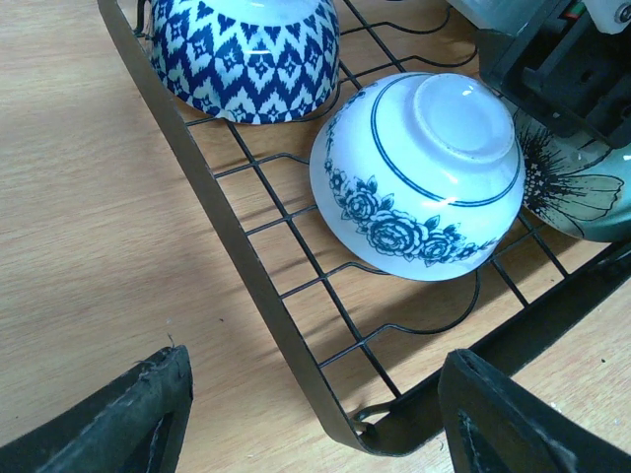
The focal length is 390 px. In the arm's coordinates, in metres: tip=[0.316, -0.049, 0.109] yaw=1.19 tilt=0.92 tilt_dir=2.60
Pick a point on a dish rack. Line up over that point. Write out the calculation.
Dish rack: at (392, 426)
Spot straight below the gripper: (273, 394)
Offset right in the picture ≈ 0.044 m
Offset up in the picture ≈ -0.014 m
Picture right, in the arm's axes = (cos(yaw), sin(yaw)) = (cos(1.19), sin(1.19)) = (0.372, 0.928)
Picture up, in the arm's axes = (-sin(yaw), cos(yaw)) = (-0.928, 0.372)
Move = offset right · picture right + offset up · picture up = 0.044 · (0.372, 0.928) + (-0.014) · (-0.928, 0.372) = (0.029, 0.036) m
Goal = tip + move = (0.316, -0.049) + (0.029, 0.036) = (0.345, -0.013) m
Distance to move = √(0.029² + 0.036²) = 0.046 m
Lined up before the move (within 0.02 m)? 0.046 ≥ 0.02, so no
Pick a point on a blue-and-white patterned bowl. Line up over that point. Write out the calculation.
Blue-and-white patterned bowl: at (417, 172)
Spot straight below the gripper: (273, 394)
Offset right in the picture ≈ 0.045 m
Offset up in the picture ≈ 0.077 m
Picture right, in the arm's axes = (cos(yaw), sin(yaw)) = (cos(1.19), sin(1.19)) = (0.372, 0.928)
Picture up, in the arm's axes = (-sin(yaw), cos(yaw)) = (-0.928, 0.372)
Move = offset right · picture right + offset up · picture up = 0.045 · (0.372, 0.928) + 0.077 · (-0.928, 0.372) = (-0.055, 0.070) m
Goal = tip + move = (0.316, -0.049) + (-0.055, 0.070) = (0.261, 0.021) m
Distance to move = √((-0.055)² + 0.070²) = 0.089 m
Lined up before the move (within 0.02 m)? 0.089 ≥ 0.02, so no
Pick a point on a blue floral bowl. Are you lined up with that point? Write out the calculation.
Blue floral bowl: at (577, 176)
Spot straight below the gripper: (273, 394)
Offset right in the picture ≈ 0.136 m
Offset up in the picture ≈ 0.096 m
Picture right, in the arm's axes = (cos(yaw), sin(yaw)) = (cos(1.19), sin(1.19)) = (0.372, 0.928)
Picture up, in the arm's axes = (-sin(yaw), cos(yaw)) = (-0.928, 0.372)
Move = offset right · picture right + offset up · picture up = 0.136 · (0.372, 0.928) + 0.096 · (-0.928, 0.372) = (-0.038, 0.162) m
Goal = tip + move = (0.316, -0.049) + (-0.038, 0.162) = (0.278, 0.113) m
Distance to move = √((-0.038)² + 0.162²) = 0.166 m
Lined up (within 0.02 m)? 0.166 ≥ 0.02, so no
